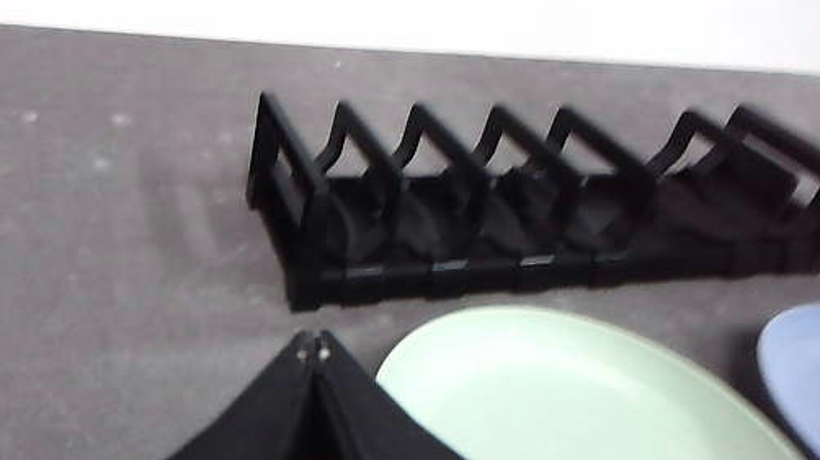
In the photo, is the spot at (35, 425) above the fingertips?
No.
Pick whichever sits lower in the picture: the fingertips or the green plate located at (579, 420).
The green plate located at (579, 420).
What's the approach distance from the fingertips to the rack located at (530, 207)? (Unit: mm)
348 millimetres.
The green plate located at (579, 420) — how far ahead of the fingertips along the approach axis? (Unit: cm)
19.0 centimetres.
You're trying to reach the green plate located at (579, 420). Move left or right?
Right.
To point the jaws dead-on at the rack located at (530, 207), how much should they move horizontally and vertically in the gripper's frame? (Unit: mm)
Right: 145 millimetres / down: 102 millimetres.
